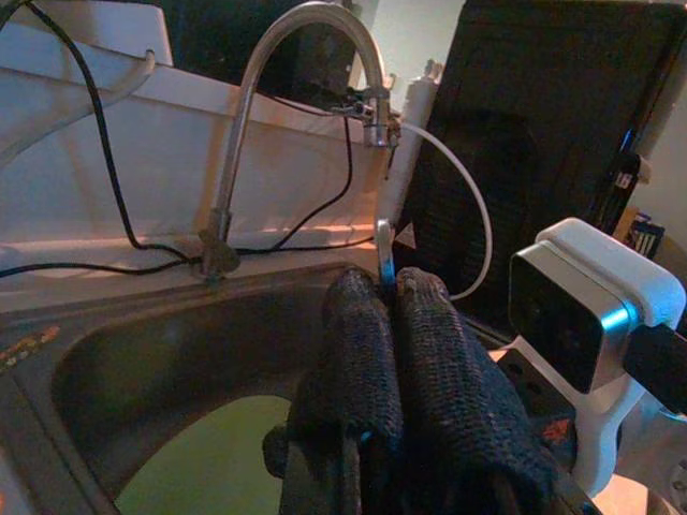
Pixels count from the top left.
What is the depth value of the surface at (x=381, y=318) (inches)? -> 3.0 in.
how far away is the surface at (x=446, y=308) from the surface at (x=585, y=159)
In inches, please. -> 23.2 in.
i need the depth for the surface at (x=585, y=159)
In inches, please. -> 22.2 in.
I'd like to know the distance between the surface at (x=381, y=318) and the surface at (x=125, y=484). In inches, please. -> 18.8 in.
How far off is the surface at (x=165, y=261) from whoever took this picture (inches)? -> 21.5 in.
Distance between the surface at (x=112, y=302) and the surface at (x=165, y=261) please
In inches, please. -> 4.1 in.
